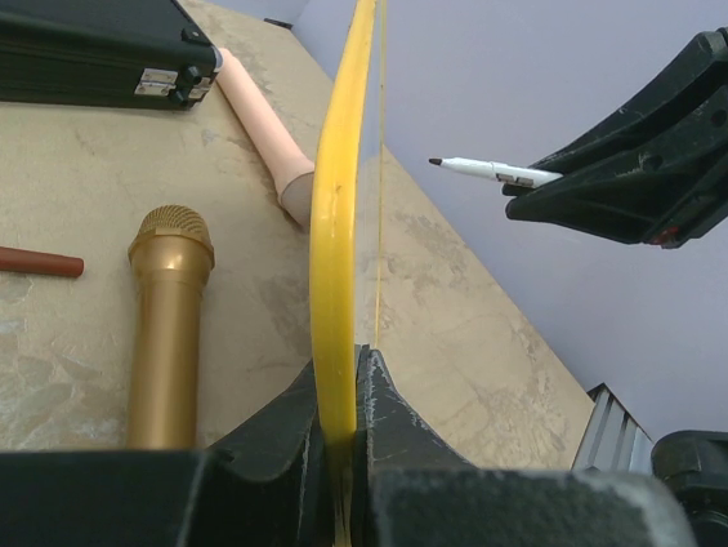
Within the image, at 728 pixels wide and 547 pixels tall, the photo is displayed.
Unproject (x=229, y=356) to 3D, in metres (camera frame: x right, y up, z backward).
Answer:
(-0.086, -0.053, -0.324)

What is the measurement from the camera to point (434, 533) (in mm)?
40

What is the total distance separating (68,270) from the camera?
0.282m

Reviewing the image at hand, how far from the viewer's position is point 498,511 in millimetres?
41

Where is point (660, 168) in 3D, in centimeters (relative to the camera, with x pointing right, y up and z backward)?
(14.4, 5.1, -24.0)

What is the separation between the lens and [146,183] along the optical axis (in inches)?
14.76

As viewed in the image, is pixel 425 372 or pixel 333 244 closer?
pixel 333 244

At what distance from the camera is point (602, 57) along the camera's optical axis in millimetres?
606

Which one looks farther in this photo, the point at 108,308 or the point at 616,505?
the point at 108,308

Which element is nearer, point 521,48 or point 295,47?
point 521,48

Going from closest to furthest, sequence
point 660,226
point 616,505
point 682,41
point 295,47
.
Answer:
point 616,505 → point 660,226 → point 682,41 → point 295,47

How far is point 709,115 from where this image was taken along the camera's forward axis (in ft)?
0.722

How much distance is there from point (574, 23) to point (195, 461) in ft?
2.342

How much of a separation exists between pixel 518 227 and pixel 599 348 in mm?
197

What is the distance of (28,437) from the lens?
22.5 centimetres

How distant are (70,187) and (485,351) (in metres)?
0.410

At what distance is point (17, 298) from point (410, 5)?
0.658 m

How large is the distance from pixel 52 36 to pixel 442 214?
530 mm

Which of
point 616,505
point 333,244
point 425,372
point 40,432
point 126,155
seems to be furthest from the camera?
point 425,372

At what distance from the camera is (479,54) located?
0.682m

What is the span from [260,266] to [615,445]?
0.474m

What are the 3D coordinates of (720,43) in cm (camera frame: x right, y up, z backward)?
(16.7, 10.8, -23.1)

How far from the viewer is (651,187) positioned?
0.858 feet
